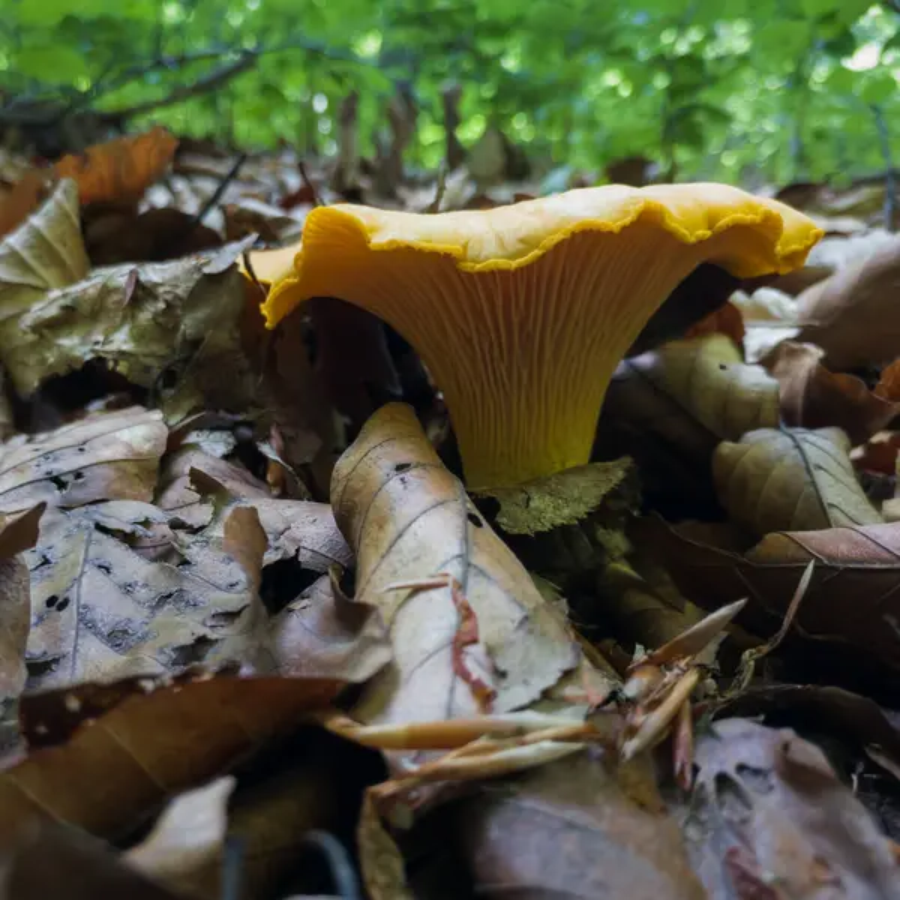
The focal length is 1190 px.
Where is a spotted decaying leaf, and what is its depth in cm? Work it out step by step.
Location: (425, 575)
Opposite edges: (365, 428), (500, 710)
Apparent size = √((500 - 365)² + (710 - 428)²) = 313 px
True size ≈ 3.6 cm
Depth = focal length · true size / apparent size = 1190 · 3.6 / 313 = 13.7 cm
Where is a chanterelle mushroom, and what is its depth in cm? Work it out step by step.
Location: (533, 297)
Opposite edges: (272, 324), (821, 234)
Apparent size = √((821 - 272)² + (324 - 234)²) = 556 px
True size ≈ 7.6 cm
Depth = focal length · true size / apparent size = 1190 · 7.6 / 556 = 16.3 cm
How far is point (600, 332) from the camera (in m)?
0.17
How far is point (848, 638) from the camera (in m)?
0.14
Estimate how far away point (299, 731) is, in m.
0.13
